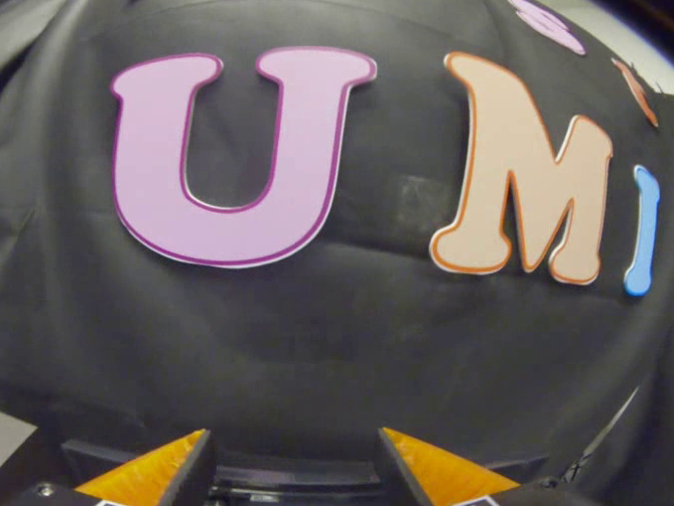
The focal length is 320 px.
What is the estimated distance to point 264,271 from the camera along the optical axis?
31.4cm

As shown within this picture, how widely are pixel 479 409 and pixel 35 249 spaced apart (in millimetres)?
629

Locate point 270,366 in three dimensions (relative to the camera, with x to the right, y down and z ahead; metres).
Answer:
(-0.071, 0.139, 0.325)

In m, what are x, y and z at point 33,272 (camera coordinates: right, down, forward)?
(-0.370, 0.006, 0.271)

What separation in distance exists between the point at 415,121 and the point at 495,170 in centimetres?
10.1

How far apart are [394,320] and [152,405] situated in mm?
312

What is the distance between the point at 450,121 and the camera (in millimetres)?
313

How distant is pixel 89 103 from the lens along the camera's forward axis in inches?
10.31

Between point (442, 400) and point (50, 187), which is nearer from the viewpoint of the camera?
point (50, 187)

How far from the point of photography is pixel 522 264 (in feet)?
1.137

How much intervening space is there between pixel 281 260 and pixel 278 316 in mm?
66

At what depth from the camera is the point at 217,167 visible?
0.296m

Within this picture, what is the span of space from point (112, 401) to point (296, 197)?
0.360 m

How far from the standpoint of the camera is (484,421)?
1.219ft

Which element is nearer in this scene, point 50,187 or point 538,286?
point 50,187

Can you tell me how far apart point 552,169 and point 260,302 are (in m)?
0.376

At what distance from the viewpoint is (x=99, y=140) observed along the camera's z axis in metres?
0.271

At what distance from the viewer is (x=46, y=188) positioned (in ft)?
0.853

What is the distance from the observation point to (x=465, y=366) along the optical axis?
1.169 ft

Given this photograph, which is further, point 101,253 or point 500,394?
point 500,394

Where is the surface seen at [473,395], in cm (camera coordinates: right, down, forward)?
(18.7, 20.3, 36.3)
